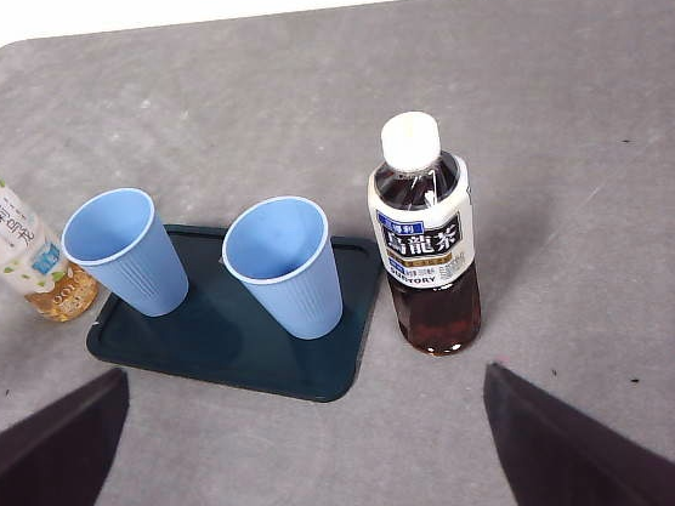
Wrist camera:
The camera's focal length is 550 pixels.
Operator: Tell me which way, left or right, the TCP should go for the tray near 223,342. Tell me briefly.
Robot: Hmm, left.
Operator: Let me know the depth of the tray near 223,342. A rough figure will do. Tell me briefly.
Robot: Somewhere near 49 cm.
